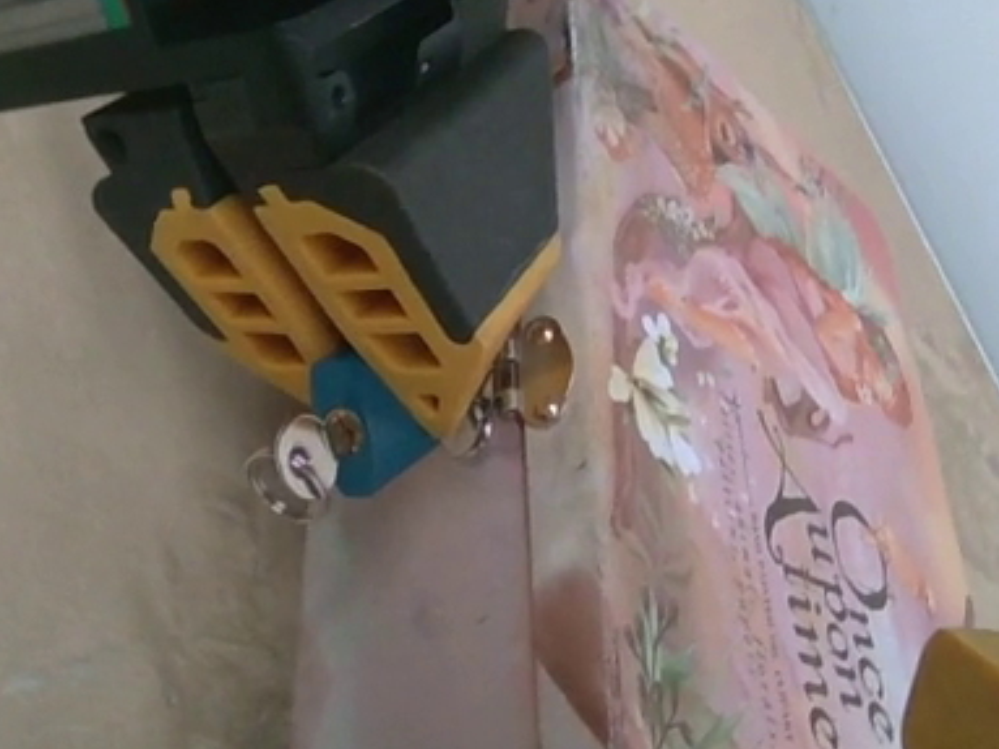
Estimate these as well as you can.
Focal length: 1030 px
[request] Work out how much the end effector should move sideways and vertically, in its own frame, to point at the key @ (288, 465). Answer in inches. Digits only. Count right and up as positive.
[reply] (-0.7, -1.0)
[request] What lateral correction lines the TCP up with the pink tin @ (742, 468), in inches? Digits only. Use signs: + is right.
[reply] +3.0
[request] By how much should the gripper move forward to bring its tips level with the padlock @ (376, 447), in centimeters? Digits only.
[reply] 7.8
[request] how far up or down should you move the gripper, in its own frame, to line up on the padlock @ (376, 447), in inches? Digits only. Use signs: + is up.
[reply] -1.1
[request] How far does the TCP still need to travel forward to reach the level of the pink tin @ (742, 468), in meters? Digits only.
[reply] 0.123
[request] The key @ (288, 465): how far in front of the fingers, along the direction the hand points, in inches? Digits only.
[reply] 2.7
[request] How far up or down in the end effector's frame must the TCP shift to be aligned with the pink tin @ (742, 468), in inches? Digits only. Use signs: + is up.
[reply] -2.6
